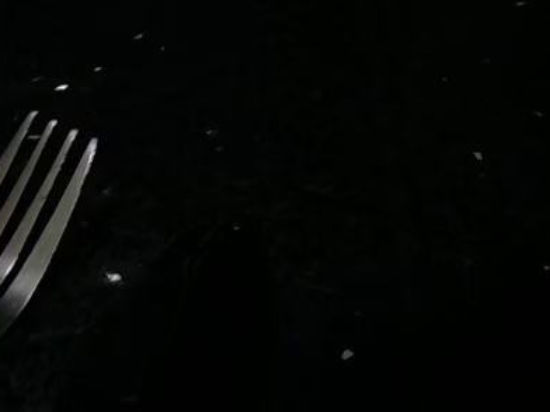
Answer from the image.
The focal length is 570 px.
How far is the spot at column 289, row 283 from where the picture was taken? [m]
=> 0.112
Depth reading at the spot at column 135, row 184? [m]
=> 0.143
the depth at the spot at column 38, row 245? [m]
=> 0.131
